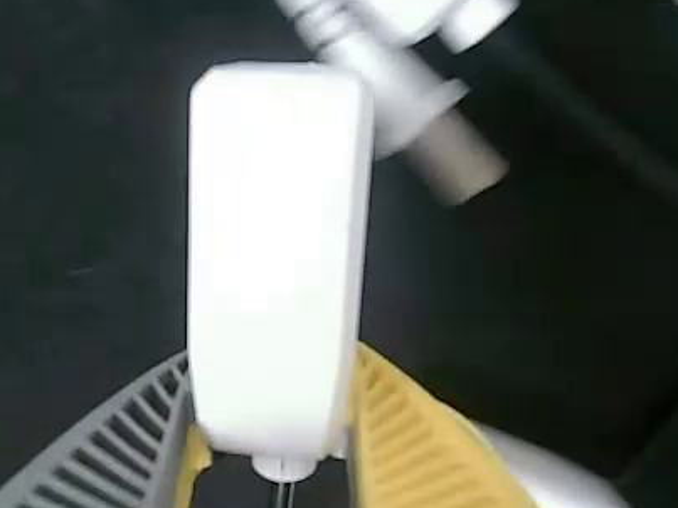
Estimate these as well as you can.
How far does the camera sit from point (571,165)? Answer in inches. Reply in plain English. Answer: 6.3 inches or so.
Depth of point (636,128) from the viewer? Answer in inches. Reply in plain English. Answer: That's 6.2 inches.
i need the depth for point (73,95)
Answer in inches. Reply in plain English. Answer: Approximately 6.3 inches.
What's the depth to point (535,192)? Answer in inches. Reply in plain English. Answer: Estimated at 6.4 inches.
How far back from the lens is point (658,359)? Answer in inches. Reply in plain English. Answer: About 6.7 inches.
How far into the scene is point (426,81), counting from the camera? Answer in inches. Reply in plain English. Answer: 5.7 inches.
